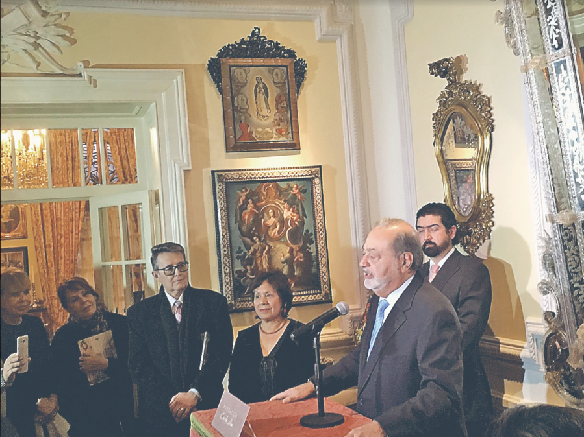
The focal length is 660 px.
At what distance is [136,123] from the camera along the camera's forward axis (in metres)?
5.06

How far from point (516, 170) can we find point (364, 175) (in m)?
1.55

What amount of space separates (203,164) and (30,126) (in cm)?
125

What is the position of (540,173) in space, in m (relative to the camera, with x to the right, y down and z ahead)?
(1.25, -0.23, 3.28)

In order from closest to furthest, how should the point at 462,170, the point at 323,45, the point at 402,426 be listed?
the point at 402,426 → the point at 462,170 → the point at 323,45

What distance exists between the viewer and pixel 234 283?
186 inches

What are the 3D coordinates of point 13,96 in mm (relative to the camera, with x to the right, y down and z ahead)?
(-1842, -807, 4345)

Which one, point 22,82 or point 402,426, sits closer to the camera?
point 402,426

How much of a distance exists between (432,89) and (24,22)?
2579mm

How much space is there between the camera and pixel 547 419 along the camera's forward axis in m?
1.39

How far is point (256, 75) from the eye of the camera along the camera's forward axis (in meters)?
4.85

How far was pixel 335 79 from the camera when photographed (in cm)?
508

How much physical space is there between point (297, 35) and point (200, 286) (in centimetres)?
203

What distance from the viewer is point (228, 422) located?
2.32 metres

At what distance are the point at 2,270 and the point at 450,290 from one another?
225 cm

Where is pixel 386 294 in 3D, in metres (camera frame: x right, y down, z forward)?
(0.38, 0.31, 2.67)

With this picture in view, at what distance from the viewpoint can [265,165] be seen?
16.0 feet

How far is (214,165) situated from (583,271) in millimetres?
2626

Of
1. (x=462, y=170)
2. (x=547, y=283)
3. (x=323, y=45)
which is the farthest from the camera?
(x=323, y=45)

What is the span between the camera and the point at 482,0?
3890 millimetres

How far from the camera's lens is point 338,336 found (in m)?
4.89

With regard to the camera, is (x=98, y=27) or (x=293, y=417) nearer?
(x=293, y=417)

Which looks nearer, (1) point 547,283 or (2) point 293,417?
(2) point 293,417
